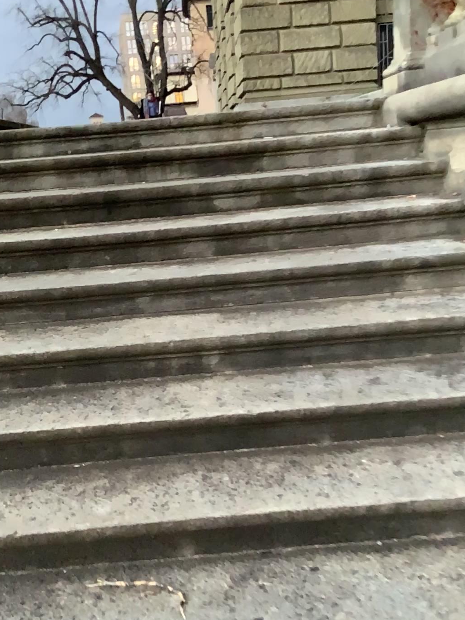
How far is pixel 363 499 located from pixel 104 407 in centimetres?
80

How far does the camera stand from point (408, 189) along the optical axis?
3.13 metres

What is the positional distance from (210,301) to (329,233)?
2.10 ft

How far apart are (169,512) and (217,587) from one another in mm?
223

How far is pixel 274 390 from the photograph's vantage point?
2168mm

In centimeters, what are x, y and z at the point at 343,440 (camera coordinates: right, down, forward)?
(32, 38, 209)

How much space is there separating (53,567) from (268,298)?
46.6 inches

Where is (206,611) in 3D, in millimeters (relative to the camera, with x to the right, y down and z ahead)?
(-58, 687, 1614)

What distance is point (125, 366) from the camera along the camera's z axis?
238 cm

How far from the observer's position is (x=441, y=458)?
1.98m

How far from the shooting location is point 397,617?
1553mm

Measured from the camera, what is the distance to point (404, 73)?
154 inches

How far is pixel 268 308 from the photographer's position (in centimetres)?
247

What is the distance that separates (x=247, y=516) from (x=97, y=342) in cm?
88

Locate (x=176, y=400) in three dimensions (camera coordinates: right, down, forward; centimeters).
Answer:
(-17, 27, 215)

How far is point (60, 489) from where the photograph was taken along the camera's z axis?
6.34ft

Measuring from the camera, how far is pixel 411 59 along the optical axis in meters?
3.82
